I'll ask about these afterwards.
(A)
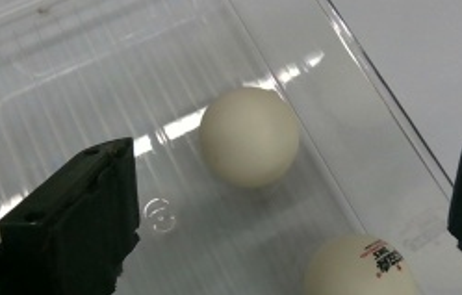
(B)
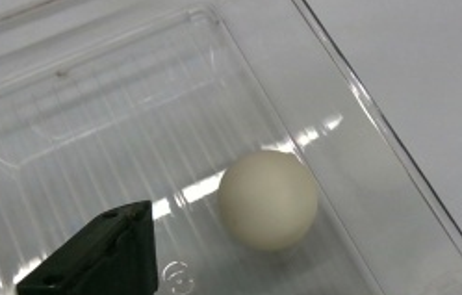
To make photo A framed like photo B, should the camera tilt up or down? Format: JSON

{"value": "up"}

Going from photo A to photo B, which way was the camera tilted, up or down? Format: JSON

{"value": "up"}

